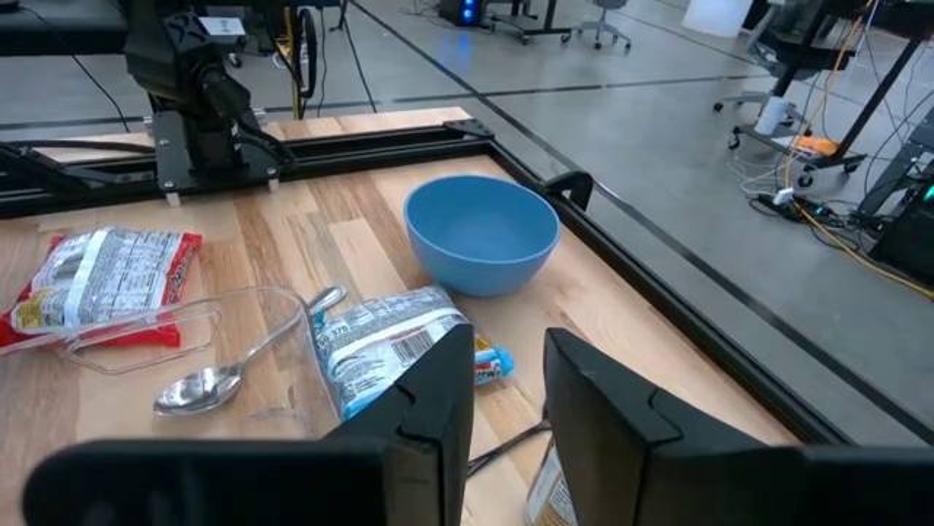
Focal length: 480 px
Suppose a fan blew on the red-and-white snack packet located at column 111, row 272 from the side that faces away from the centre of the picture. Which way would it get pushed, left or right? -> Right.
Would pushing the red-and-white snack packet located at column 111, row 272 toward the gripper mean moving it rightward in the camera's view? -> Yes.
